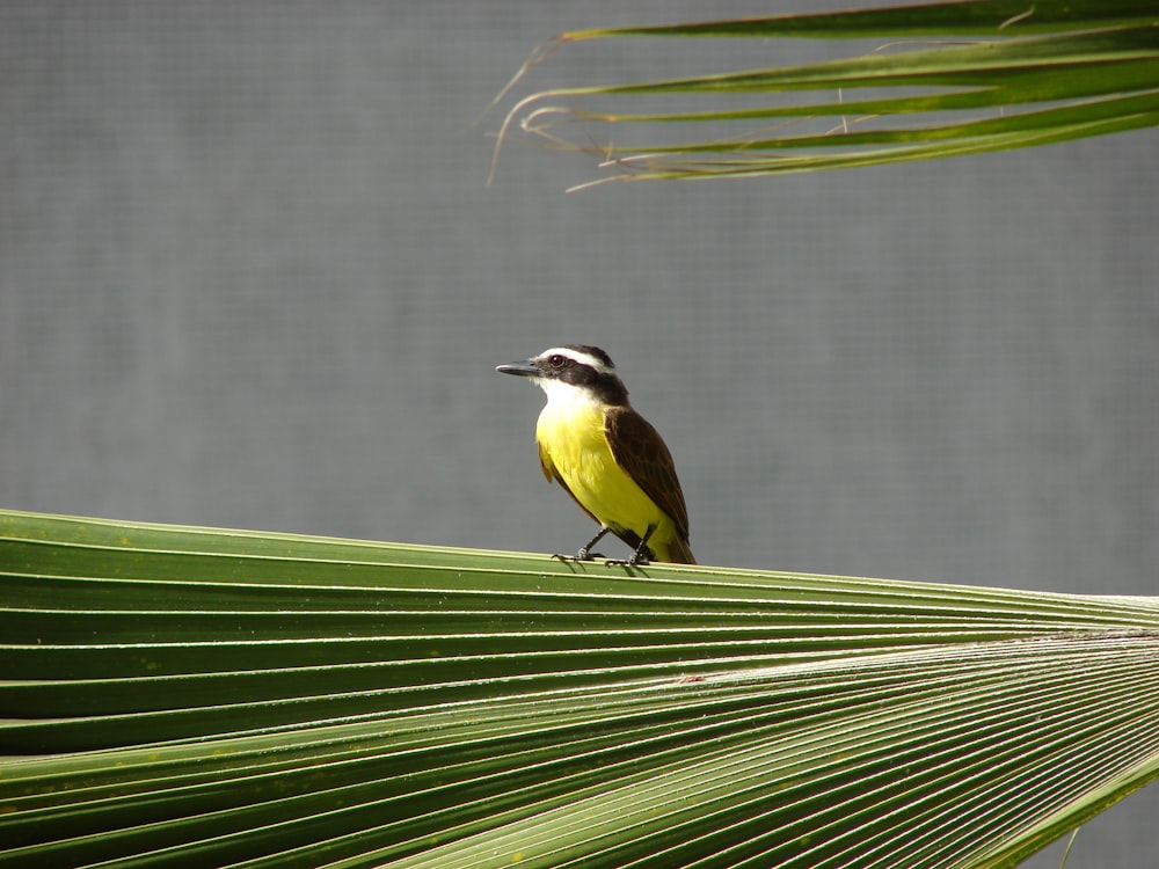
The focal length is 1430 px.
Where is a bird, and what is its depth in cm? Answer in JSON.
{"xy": [606, 455], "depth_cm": 71.2}
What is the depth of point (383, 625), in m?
0.38
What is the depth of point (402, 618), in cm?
38.3
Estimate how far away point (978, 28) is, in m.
0.31
